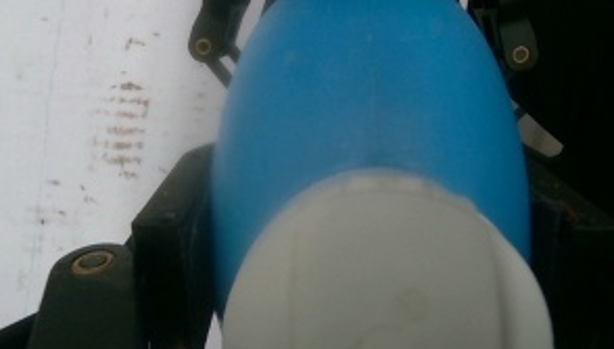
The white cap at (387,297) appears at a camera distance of 5.4 cm.
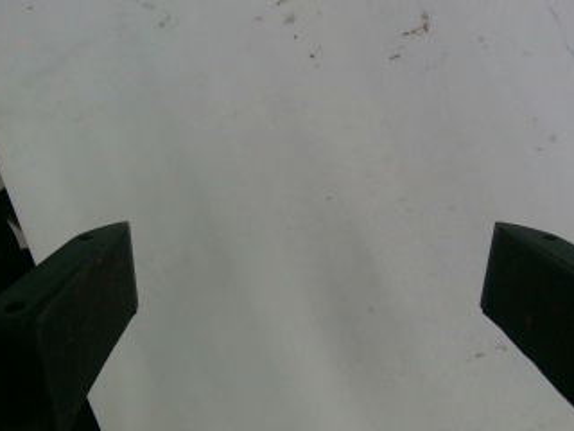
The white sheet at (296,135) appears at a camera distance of 20.2 cm.
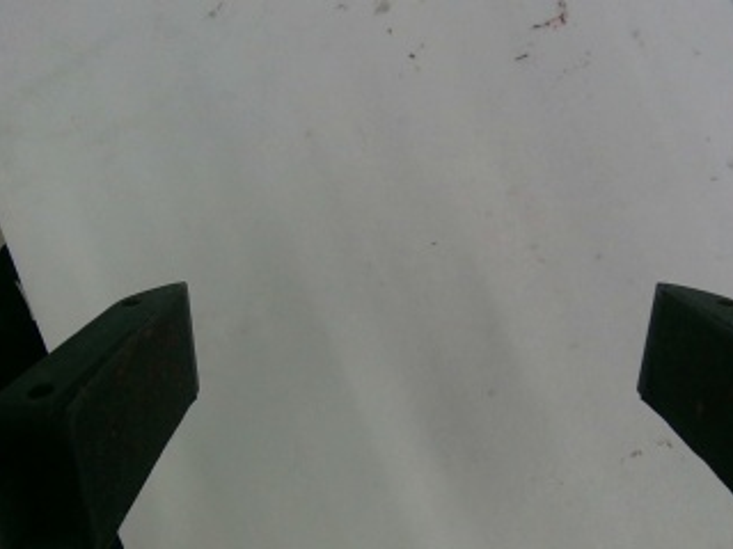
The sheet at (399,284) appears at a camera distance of 19.3 cm.
